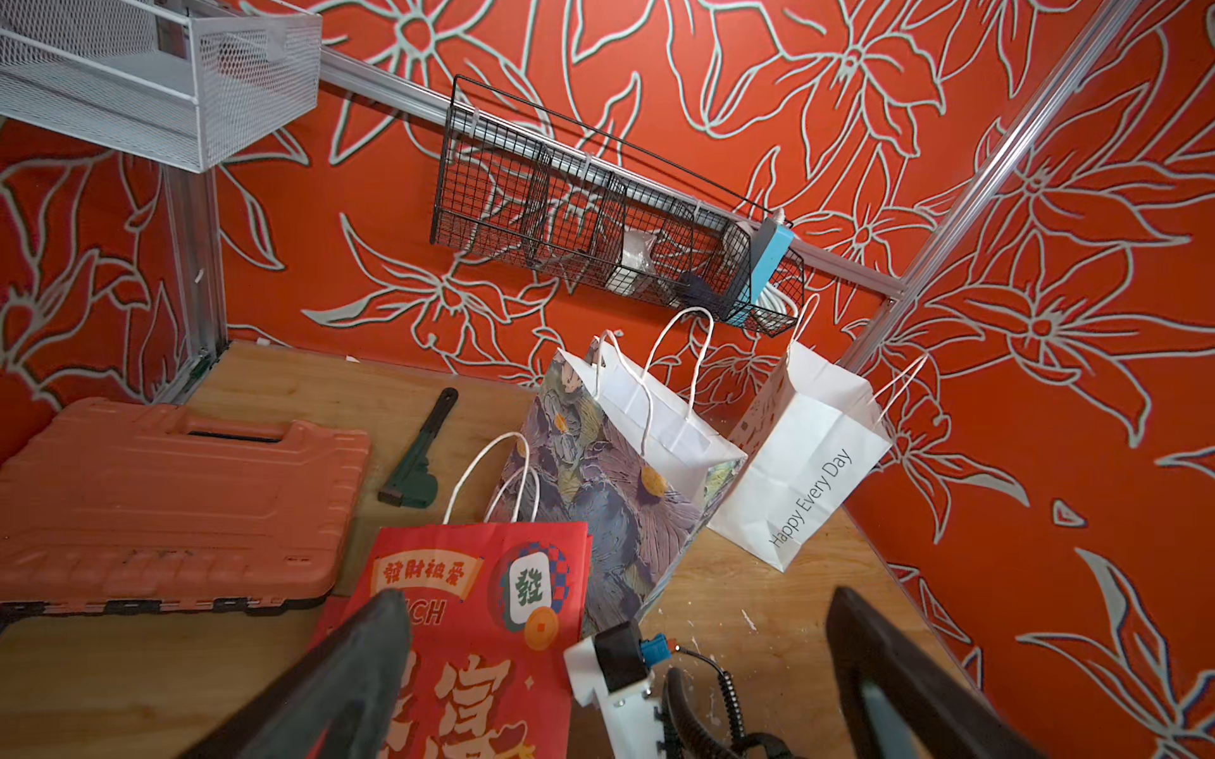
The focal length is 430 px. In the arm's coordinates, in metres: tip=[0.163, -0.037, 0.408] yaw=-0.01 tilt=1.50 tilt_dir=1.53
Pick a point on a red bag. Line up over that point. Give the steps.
Red bag: pixel (491, 583)
Going straight down, the gripper lands: below the image
Gap right in the image ≈ -0.011 m
Gap up in the image ≈ 0.155 m
Image right, in the arm's axes = (cos(yaw), sin(yaw)) = (cos(-0.01), sin(-0.01)) = (1.000, -0.010)
Image up, in the arm's axes = (-sin(yaw), cos(yaw)) = (0.010, 1.000)
Move = gap right * image right + gap up * image up = -0.011 * (1.000, -0.010) + 0.155 * (0.010, 1.000) = (-0.009, 0.155) m
Goal = tip + move = (0.163, -0.037) + (-0.009, 0.155) = (0.154, 0.118) m
Distance to move = sqrt((-0.009)^2 + 0.155^2) = 0.155 m
Lined up before moving (within 0.02 m)? 0.155 >= 0.02, so no
